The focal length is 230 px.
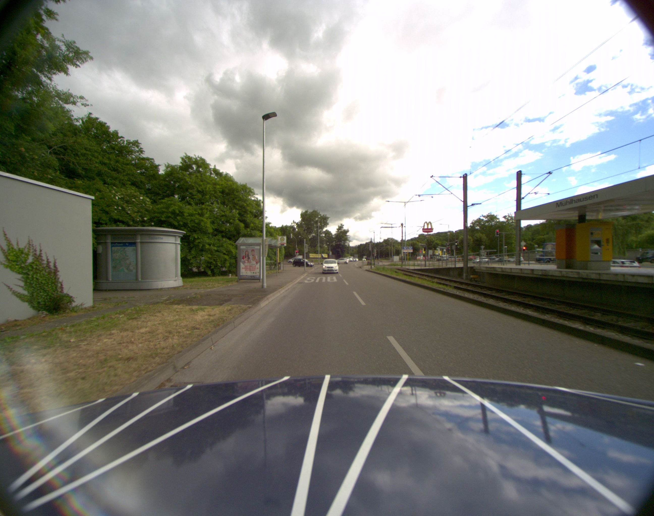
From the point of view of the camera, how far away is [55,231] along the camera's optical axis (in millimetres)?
6192

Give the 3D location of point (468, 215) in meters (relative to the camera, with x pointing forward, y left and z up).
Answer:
(15.75, -9.61, 3.11)

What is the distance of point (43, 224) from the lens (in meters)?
5.94

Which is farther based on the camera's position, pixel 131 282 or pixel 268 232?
pixel 268 232

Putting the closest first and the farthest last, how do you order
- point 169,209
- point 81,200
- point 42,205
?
point 42,205 < point 81,200 < point 169,209

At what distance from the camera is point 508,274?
10.9 m

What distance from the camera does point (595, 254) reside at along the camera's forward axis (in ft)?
30.2

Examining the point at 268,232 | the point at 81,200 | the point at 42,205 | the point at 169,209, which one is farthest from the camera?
the point at 268,232

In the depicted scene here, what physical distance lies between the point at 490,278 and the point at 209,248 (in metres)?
19.1

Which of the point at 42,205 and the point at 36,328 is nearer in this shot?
the point at 36,328

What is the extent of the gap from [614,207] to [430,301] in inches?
262

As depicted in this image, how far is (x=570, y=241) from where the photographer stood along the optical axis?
10.1m

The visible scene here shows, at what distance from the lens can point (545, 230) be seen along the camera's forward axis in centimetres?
5963

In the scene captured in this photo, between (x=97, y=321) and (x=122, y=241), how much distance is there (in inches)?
241

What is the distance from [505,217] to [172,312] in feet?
317

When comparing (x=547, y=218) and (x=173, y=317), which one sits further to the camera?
(x=547, y=218)

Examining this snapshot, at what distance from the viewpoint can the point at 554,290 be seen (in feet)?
30.6

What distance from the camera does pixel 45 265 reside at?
5.96m

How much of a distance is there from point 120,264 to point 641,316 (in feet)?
62.1

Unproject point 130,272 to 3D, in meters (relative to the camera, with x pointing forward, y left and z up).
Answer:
(10.49, 9.02, -0.55)

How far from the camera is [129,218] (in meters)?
15.4

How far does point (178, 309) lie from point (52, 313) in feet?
8.91

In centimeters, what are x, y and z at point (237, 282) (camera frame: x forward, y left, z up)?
(1367, 540, -131)
